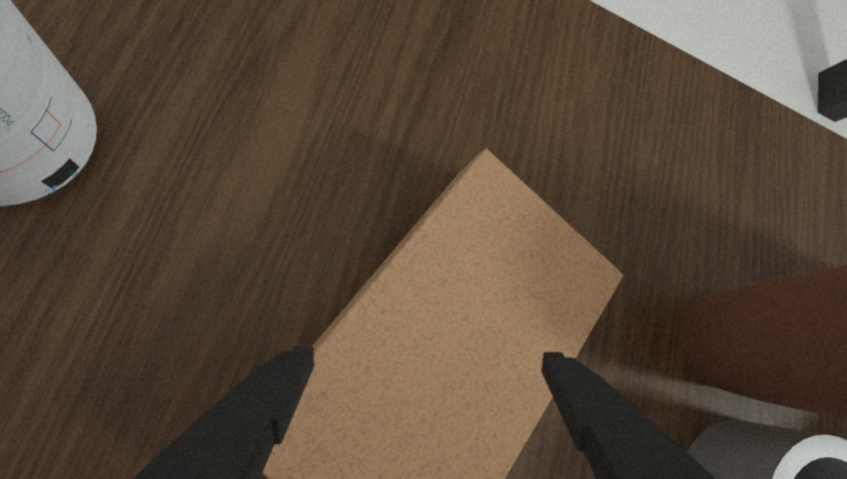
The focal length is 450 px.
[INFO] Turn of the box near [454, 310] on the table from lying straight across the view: 51 degrees
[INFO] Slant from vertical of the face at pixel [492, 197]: 90 degrees
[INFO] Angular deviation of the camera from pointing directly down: 21 degrees
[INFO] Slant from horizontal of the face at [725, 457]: 90 degrees
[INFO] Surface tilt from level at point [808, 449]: 0 degrees
